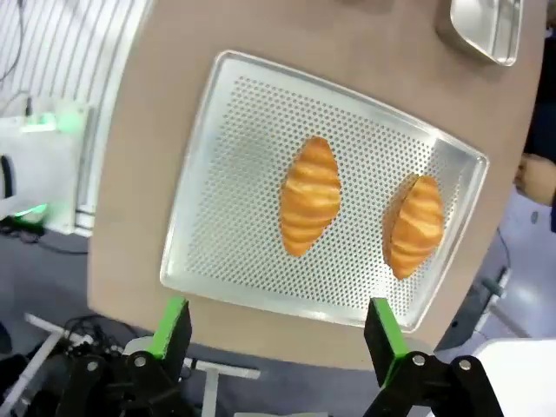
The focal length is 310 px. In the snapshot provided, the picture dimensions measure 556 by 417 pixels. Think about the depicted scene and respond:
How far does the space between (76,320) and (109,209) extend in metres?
1.495

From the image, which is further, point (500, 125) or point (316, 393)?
point (316, 393)

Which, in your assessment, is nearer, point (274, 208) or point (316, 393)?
point (274, 208)

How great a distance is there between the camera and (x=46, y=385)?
4.632 ft

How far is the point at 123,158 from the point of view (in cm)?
36.0

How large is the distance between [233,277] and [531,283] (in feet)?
7.287

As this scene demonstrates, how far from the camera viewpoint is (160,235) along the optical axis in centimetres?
39.3

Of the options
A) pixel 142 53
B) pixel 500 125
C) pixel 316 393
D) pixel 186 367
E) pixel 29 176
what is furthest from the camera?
pixel 316 393

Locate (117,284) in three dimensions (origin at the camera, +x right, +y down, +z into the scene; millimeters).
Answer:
(-234, 101, 408)

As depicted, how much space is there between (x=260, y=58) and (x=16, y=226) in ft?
1.684

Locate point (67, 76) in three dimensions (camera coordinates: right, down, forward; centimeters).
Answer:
(-38.0, -24.9, 43.5)

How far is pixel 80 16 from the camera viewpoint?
405 mm

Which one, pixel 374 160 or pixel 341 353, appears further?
pixel 341 353

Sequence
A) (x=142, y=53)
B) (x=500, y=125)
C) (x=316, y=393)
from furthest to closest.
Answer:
(x=316, y=393) → (x=500, y=125) → (x=142, y=53)

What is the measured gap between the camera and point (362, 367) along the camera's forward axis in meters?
0.491

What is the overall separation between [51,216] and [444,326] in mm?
752

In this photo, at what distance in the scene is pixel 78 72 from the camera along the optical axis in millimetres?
436

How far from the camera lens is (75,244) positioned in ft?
4.286

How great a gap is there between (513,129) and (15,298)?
2.290 m

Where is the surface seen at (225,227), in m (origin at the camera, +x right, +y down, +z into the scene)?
(-0.067, 0.016, 0.394)

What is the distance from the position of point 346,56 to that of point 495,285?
1737 millimetres

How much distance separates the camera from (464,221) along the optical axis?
42.0cm

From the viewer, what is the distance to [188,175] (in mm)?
372
